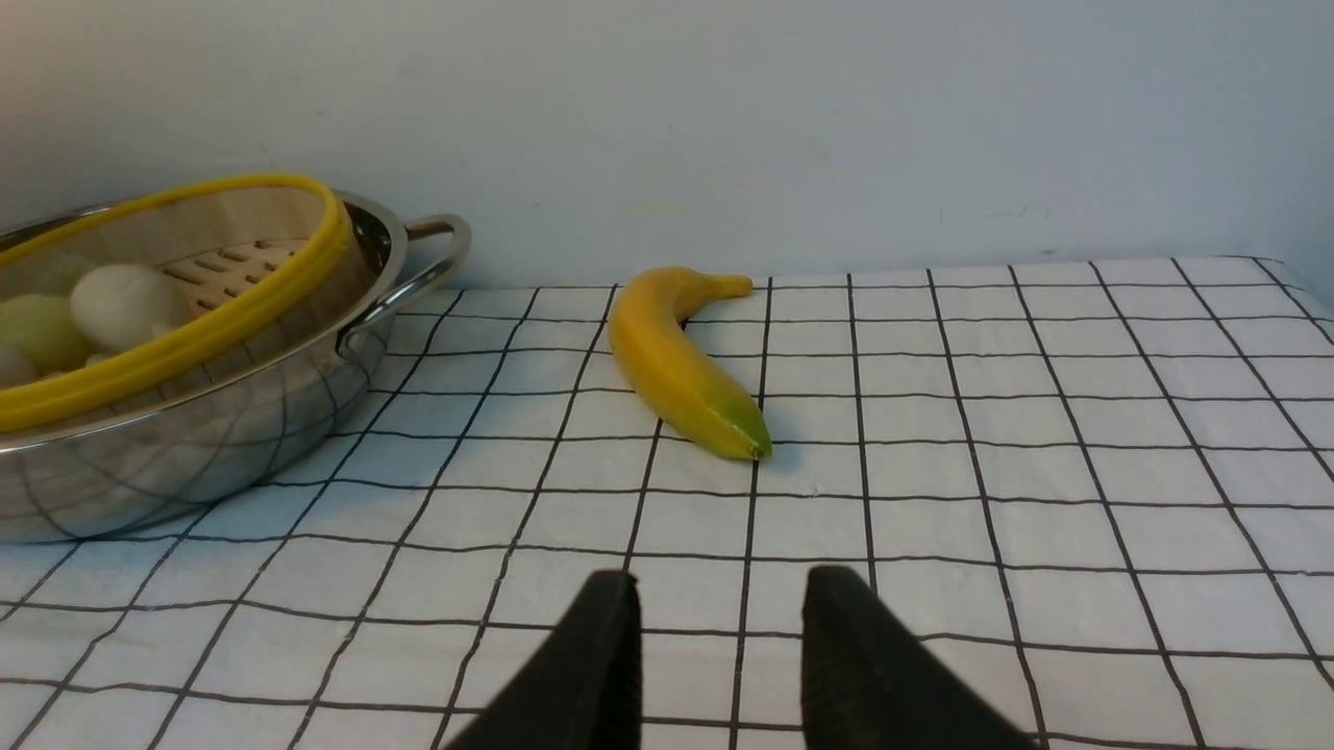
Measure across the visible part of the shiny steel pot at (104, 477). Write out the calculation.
True size ≈ 24.4 cm
Opposite edges: (18, 541), (464, 222)
Apparent size = sqrt((464 - 18)^2 + (541 - 222)^2) = 548 px
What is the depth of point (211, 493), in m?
0.42
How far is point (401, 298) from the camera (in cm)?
44.0
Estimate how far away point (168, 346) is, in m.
0.38
